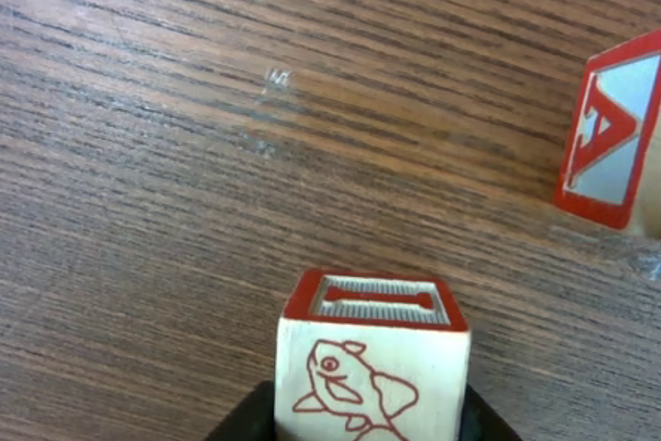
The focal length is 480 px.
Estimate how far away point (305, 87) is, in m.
0.096
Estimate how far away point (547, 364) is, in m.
0.106
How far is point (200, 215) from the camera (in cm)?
10.2
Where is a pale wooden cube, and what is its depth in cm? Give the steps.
Location: (374, 338)
Edges: (276, 380), (463, 393)
Apparent size = sqrt((463 - 276)^2 + (393 - 380)^2) = 187 px
Physical size ≈ 3.0 cm
Depth = focal length * physical size / apparent size = 480 * 3.0 / 187 = 7.7 cm
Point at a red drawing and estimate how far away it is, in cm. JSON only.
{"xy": [361, 394], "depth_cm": 7.8}
